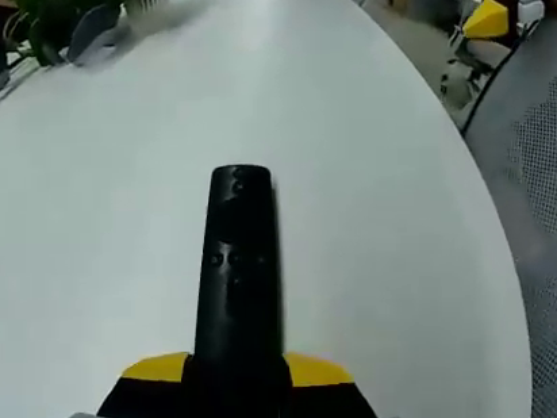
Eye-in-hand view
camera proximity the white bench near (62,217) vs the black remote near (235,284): black remote
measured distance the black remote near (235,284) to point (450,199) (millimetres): 174
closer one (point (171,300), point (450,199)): point (171,300)
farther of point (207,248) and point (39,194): point (39,194)
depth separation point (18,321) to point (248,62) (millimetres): 191
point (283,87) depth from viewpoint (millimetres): 269
